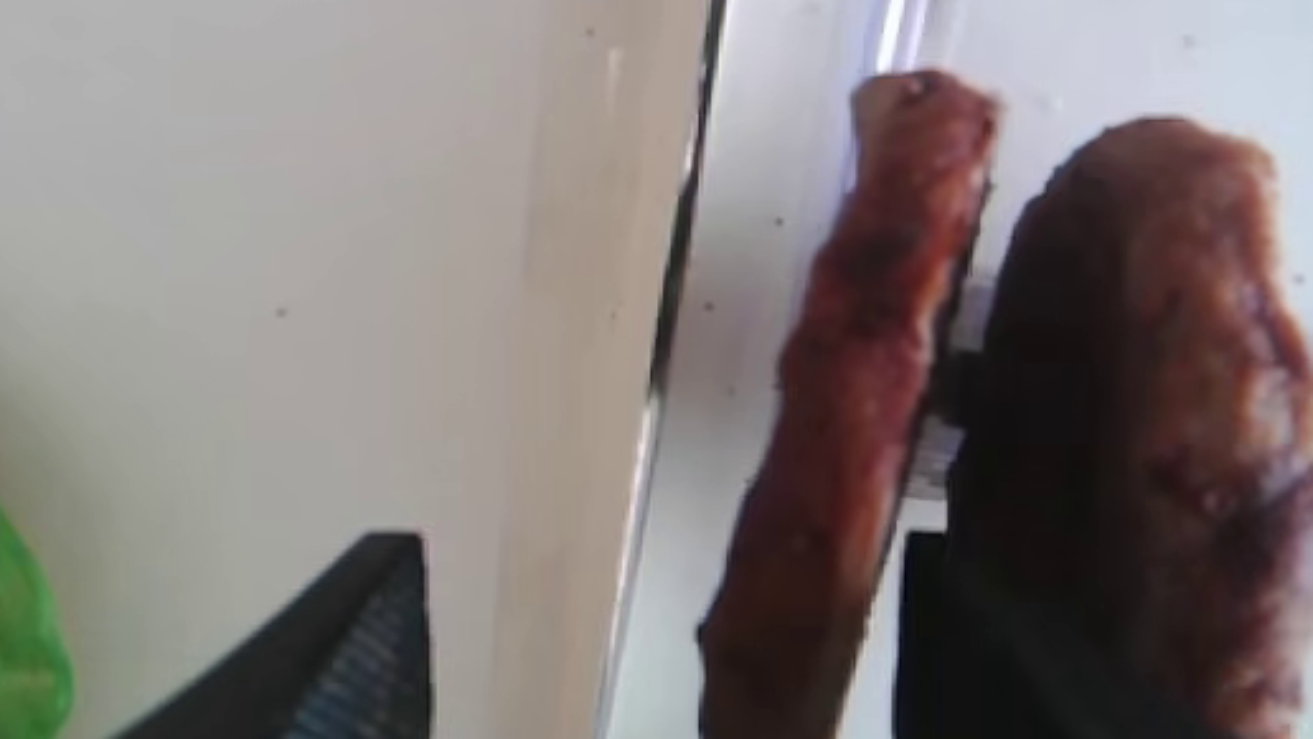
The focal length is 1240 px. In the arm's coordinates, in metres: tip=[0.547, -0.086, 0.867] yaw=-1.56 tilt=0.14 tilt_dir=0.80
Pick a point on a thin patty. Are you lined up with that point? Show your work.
Thin patty: at (841, 440)
Spot straight below the gripper: (709, 384)
Gap right in the image: about 0.016 m
Gap up in the image: about 0.023 m (measured in the arm's xy plane; from this camera angle, the point appears below the landing spot)
Image right, in the arm's axes = (cos(yaw), sin(yaw)) = (cos(-1.56), sin(-1.56)) = (0.011, -1.000)
Image up, in the arm's axes = (-sin(yaw), cos(yaw)) = (1.000, 0.011)
Move = gap right * image right + gap up * image up = 0.016 * (0.011, -1.000) + 0.023 * (1.000, 0.011) = (0.023, -0.016) m
New position = tip + move = (0.547, -0.086) + (0.023, -0.016) = (0.570, -0.102) m
Length of the move = sqrt(0.023^2 + (-0.016)^2) = 0.028 m
Lined up (within 0.02 m)? 0.028 >= 0.02, so no
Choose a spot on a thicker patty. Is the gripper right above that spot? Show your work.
Thicker patty: at (1166, 425)
Spot straight below the gripper: (709, 384)
Gap right in the image: about 0.043 m
Gap up in the image: about 0.025 m (measured in the arm's xy plane; from this camera angle, the point appears below the landing spot)
Image right, in the arm's axes = (cos(yaw), sin(yaw)) = (cos(-1.56), sin(-1.56)) = (0.011, -1.000)
Image up, in the arm's axes = (-sin(yaw), cos(yaw)) = (1.000, 0.011)
Move = gap right * image right + gap up * image up = 0.043 * (0.011, -1.000) + 0.025 * (1.000, 0.011) = (0.025, -0.043) m
New position = tip + move = (0.547, -0.086) + (0.025, -0.043) = (0.572, -0.129) m
Length of the move = sqrt(0.025^2 + (-0.043)^2) = 0.050 m
Lined up (within 0.02 m)? 0.050 >= 0.02, so no
